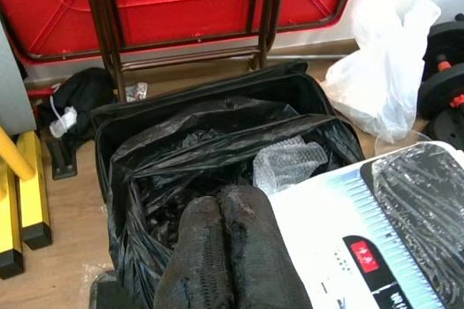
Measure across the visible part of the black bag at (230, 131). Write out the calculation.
Actual span ≈ 50.1 cm
Endpoints: (107, 221), (308, 76)
Span in the image = √((308 − 107)² + (221 − 76)²) = 248 px
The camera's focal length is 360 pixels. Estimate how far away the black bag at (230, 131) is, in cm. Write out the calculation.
Depth = focal length × actual span / span in the image = 360 × 50.1 / 248 = 72.7 cm
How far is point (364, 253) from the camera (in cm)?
40.2
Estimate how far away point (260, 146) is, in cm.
66.9
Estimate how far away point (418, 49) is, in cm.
90.6
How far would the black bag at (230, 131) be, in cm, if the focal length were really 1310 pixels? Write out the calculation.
Depth = focal length × actual span / span in the image = 1310 × 50.1 / 248 = 264.6 cm
